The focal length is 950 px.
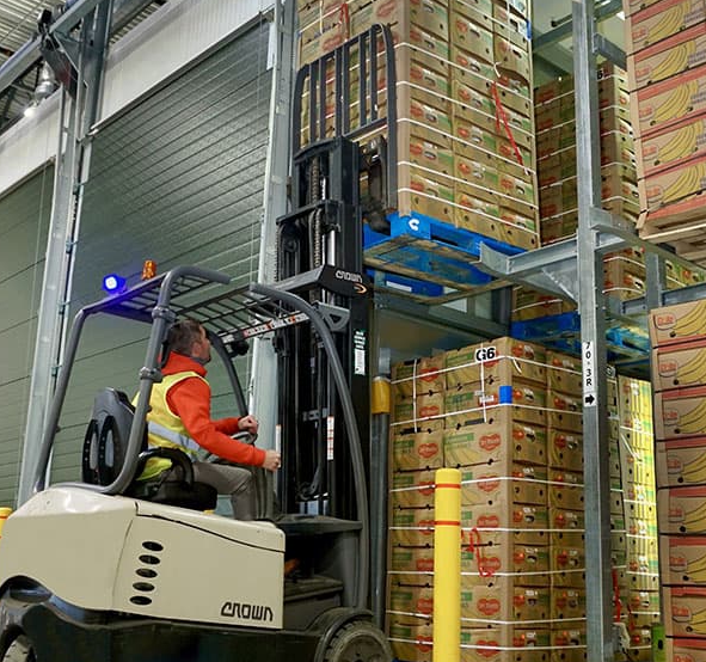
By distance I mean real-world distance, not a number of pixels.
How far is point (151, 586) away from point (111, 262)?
7.15m

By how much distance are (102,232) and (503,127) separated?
5636 mm

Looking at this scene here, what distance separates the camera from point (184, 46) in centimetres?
1048

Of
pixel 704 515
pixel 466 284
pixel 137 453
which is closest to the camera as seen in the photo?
pixel 137 453

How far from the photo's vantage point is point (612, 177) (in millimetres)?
7580

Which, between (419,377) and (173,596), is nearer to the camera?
(173,596)

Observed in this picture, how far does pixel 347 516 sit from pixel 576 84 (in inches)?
132

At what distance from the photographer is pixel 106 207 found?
11297 mm

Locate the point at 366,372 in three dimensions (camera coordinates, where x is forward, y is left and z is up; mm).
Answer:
(5633, -79, -244)

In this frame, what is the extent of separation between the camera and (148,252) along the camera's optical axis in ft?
33.5

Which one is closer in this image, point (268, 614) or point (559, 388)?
point (268, 614)

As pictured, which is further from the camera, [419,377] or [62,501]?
[419,377]

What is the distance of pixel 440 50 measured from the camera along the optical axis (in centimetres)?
707

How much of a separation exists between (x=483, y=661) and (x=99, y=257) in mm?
6953

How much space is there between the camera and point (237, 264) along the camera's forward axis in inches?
343

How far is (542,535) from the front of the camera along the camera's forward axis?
6604 mm

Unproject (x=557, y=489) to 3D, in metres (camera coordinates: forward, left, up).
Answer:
(6.79, -1.47, -1.14)

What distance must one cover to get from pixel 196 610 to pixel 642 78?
4.15 m

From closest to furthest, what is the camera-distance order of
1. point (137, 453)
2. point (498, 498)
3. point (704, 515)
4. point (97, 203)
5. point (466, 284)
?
point (137, 453)
point (704, 515)
point (498, 498)
point (466, 284)
point (97, 203)

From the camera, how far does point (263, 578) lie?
465cm

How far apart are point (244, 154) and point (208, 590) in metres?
5.32

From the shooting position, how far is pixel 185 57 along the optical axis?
410 inches

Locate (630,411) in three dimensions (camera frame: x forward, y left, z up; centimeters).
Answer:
(758, -223, -65)
